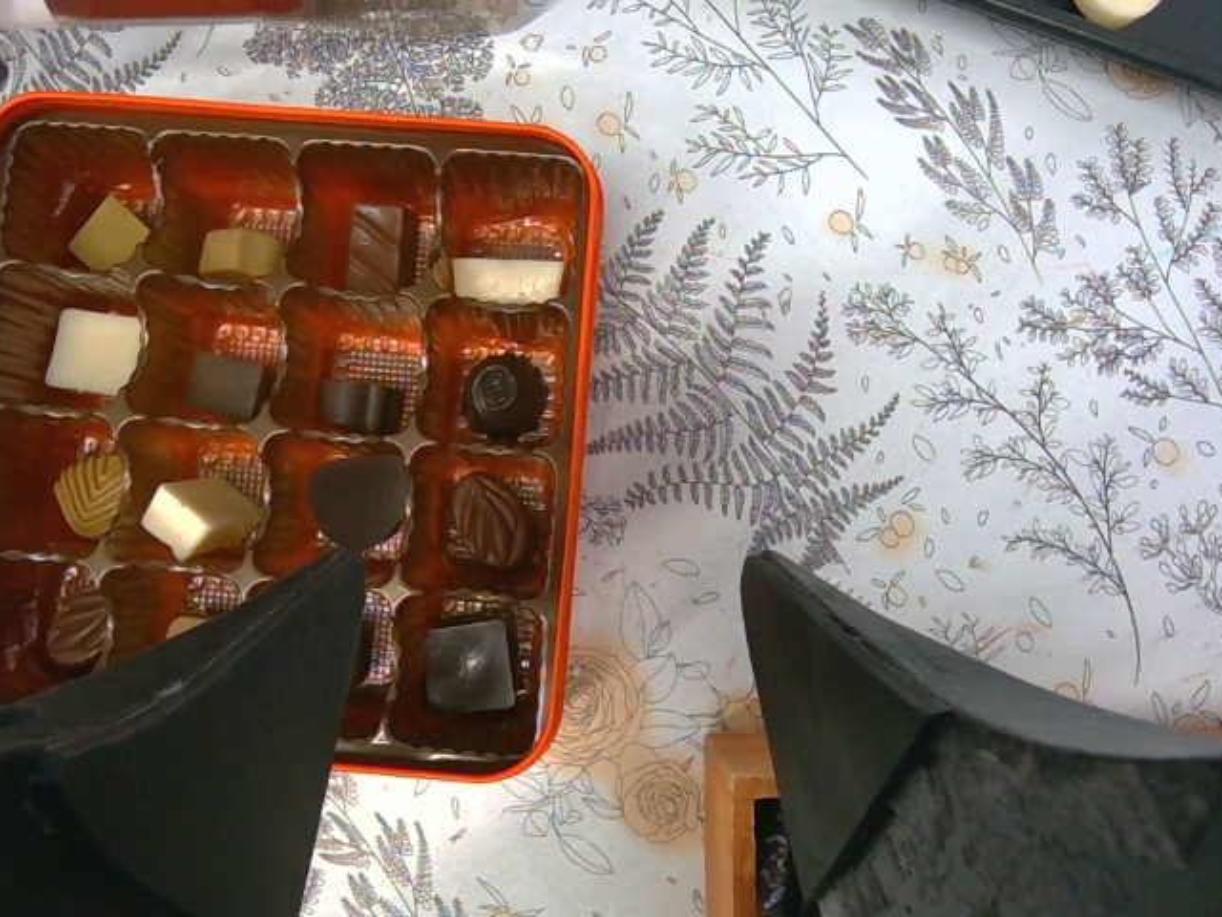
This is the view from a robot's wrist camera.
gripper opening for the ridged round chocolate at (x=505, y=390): 1.1 inches
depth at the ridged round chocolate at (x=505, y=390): 10.5 inches
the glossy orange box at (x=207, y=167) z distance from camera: 10.1 inches
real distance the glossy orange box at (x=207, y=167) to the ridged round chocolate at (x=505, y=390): 4.6 inches
